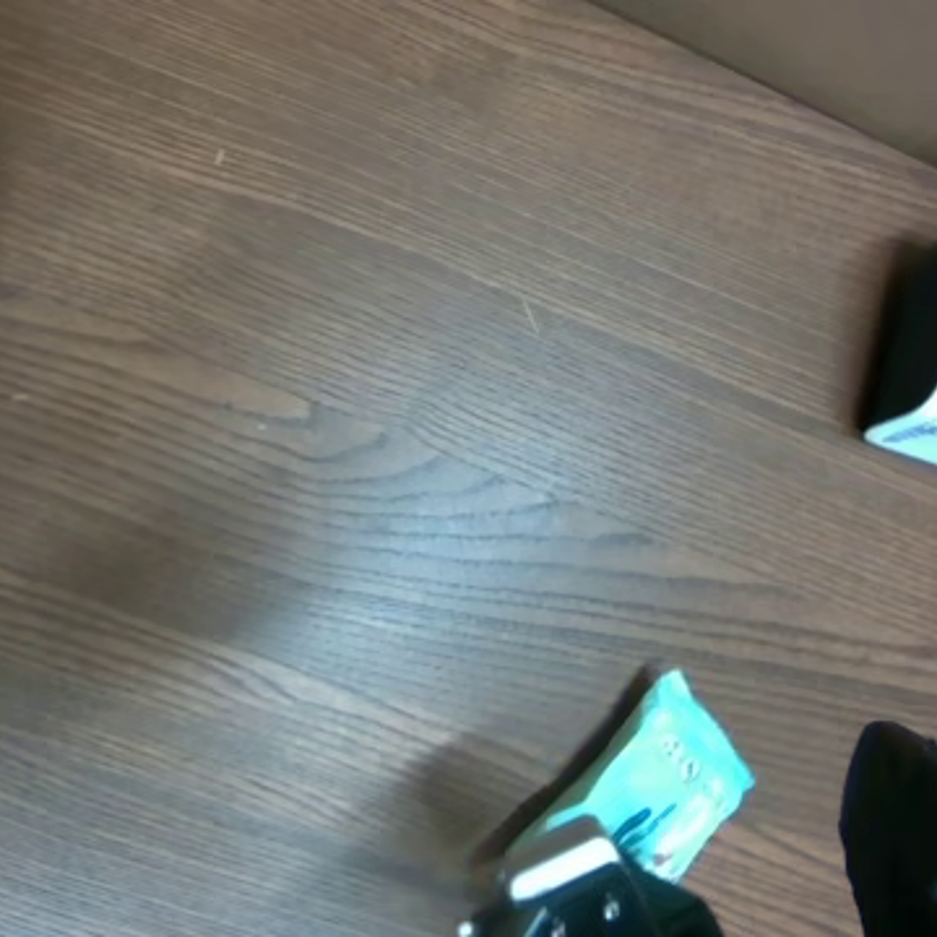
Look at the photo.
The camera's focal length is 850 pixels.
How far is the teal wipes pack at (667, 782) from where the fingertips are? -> 347 mm
